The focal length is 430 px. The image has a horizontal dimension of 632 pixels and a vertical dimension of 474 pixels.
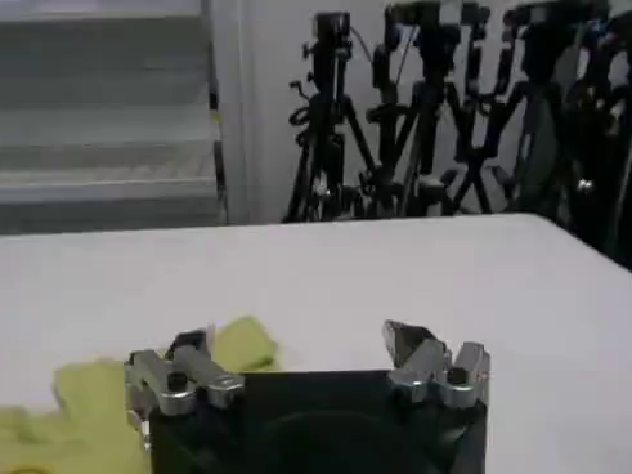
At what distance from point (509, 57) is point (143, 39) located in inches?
40.15

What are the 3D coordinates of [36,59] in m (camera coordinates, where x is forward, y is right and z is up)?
(1.152, -0.783, 0.496)

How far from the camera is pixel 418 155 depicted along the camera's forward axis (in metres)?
1.091

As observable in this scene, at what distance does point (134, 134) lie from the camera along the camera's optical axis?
4.113 ft

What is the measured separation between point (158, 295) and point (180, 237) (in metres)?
0.133

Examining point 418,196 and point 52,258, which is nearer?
point 52,258

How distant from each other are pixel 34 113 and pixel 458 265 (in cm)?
129.4

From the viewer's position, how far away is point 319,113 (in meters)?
1.032

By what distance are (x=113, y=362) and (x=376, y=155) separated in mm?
1145

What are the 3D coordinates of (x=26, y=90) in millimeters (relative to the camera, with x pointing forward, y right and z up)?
(1179, -833, 420)

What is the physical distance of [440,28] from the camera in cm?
100.3

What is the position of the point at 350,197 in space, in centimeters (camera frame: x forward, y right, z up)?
(105.4, 8.3, 9.5)

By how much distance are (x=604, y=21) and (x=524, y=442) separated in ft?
3.237

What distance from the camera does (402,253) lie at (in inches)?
18.58

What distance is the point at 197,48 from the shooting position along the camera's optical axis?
118.4 cm

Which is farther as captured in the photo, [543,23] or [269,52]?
[269,52]

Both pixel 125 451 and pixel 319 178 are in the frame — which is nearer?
pixel 125 451

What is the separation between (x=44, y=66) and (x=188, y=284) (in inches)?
43.92

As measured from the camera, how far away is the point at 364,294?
15.58 inches

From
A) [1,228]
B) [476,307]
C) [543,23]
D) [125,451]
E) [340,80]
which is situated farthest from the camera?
[1,228]

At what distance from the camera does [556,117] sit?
3.705 feet

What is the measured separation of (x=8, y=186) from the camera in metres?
0.914

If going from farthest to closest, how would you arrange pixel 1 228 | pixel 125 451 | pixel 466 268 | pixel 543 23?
pixel 1 228 → pixel 543 23 → pixel 466 268 → pixel 125 451
